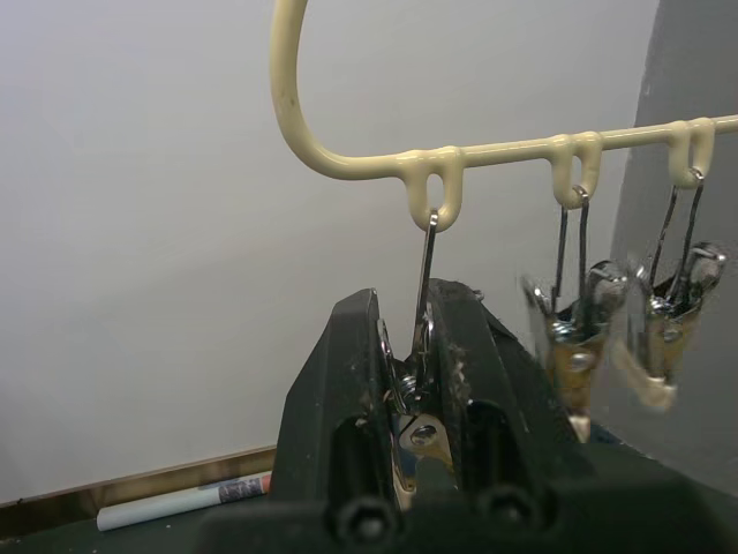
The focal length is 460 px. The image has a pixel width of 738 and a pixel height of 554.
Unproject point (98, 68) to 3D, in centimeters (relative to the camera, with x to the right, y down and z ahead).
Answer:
(-35.3, -26.2, 58.1)

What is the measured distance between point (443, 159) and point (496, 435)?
0.075 meters

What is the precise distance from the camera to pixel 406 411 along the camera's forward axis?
91 mm

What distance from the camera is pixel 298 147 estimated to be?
0.386ft

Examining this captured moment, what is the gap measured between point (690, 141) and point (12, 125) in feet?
2.410

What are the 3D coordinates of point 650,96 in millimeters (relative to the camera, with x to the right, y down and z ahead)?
(463, -296, 763)

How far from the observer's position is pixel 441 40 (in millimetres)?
674

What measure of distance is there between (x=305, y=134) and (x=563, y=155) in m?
0.082

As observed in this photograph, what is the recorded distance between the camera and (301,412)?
2.72 inches

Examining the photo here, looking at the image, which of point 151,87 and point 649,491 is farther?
point 151,87

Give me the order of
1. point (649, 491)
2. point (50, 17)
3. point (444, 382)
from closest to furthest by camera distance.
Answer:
point (649, 491) → point (444, 382) → point (50, 17)

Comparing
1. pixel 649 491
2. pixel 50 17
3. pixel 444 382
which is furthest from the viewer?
pixel 50 17

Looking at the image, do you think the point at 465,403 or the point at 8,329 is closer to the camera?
the point at 465,403

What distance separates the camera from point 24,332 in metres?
0.686

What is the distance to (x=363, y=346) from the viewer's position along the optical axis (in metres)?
0.080

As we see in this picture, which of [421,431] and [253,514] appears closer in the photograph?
[253,514]

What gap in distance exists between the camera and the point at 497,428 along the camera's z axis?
0.210 feet

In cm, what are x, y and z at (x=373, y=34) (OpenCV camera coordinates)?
(-0.1, -33.8, 64.5)

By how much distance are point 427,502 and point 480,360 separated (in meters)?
0.024

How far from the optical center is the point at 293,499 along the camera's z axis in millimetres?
60

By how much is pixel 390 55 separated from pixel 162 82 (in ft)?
1.045

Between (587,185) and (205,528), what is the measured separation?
153 millimetres

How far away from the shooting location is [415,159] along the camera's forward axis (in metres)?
0.115
